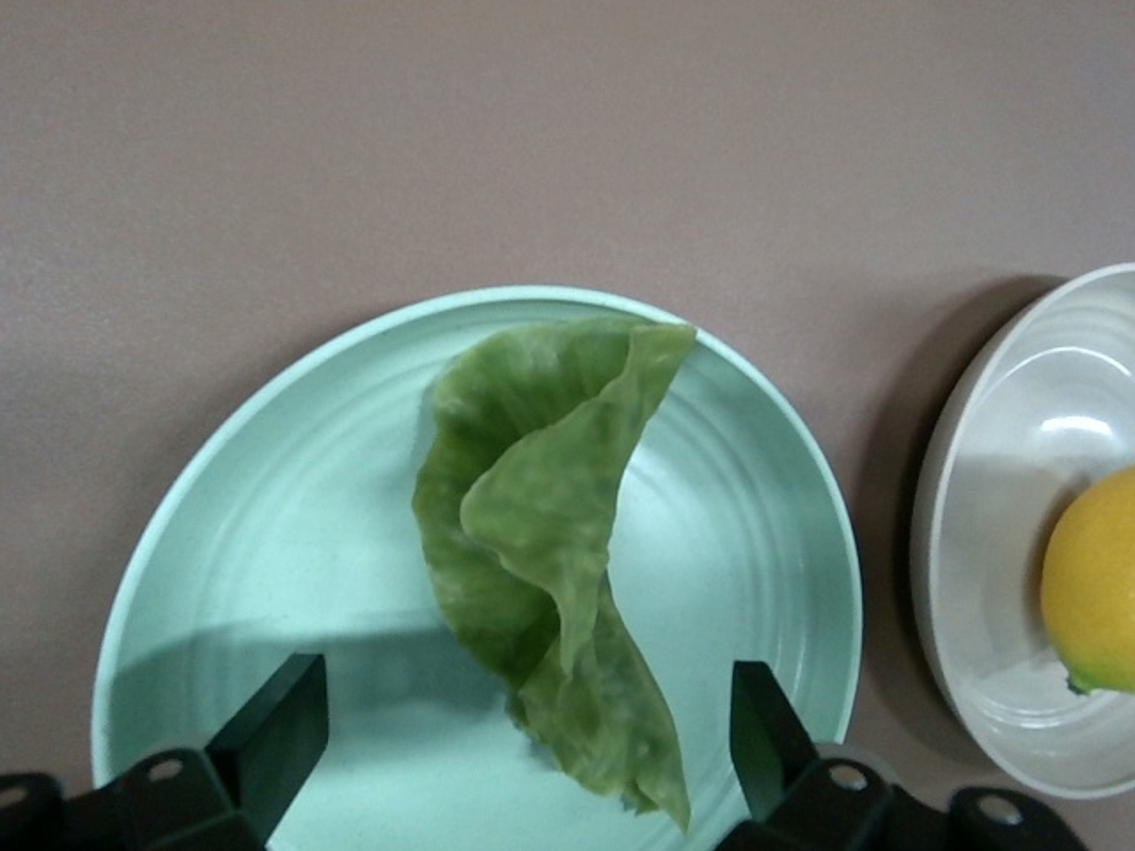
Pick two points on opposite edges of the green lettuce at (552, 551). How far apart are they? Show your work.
Real span ≈ 11.4 cm
Opposite edges: (550, 751), (555, 323)
Span in the image = √((555 − 550)² + (751 − 323)²) = 428 px
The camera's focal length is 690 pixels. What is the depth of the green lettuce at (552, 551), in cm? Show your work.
Distance = focal length × real span ÷ span in the image = 690 × 11.4 ÷ 428 = 18.4 cm
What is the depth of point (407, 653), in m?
0.183
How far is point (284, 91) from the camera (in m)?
0.169
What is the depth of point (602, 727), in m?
0.179
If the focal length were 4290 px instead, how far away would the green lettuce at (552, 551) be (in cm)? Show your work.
Distance = focal length × real span ÷ span in the image = 4290 × 11.4 ÷ 428 = 114.3 cm
